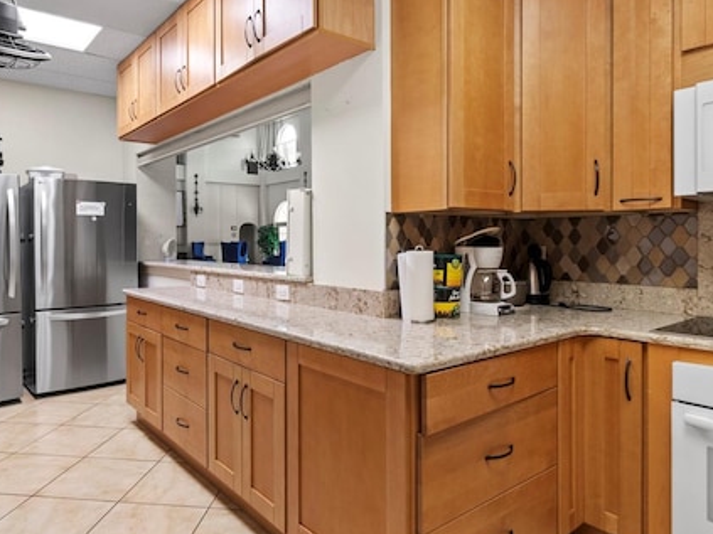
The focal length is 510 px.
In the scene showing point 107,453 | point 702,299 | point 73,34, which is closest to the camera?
point 702,299

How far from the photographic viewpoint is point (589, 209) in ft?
7.84

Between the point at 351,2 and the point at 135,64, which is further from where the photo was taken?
the point at 135,64

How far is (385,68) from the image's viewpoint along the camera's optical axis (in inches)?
90.2

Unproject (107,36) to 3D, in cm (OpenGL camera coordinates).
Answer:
(-182, 168, -351)

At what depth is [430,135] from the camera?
2.16 m

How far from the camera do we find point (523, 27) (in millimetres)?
2384

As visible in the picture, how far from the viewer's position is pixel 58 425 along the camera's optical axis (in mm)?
3262

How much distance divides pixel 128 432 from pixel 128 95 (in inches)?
101

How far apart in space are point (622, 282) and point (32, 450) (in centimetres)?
336

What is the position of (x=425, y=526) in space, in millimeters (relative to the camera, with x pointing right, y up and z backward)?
(191, -743, -1506)

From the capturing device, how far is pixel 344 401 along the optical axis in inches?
65.8

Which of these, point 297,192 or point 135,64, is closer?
point 297,192

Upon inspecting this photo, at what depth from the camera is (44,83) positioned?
446 cm

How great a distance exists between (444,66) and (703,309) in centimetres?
153

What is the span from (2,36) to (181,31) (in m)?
1.01

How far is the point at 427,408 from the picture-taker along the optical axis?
1480 mm

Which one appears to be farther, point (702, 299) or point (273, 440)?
point (702, 299)

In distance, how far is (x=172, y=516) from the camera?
2233 millimetres

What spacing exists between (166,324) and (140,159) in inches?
103

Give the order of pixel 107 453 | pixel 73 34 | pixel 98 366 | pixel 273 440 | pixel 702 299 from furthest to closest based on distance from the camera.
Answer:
1. pixel 98 366
2. pixel 73 34
3. pixel 107 453
4. pixel 702 299
5. pixel 273 440

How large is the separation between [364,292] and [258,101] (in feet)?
4.77

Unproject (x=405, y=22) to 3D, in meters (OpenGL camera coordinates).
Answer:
(0.20, 1.06, -2.23)
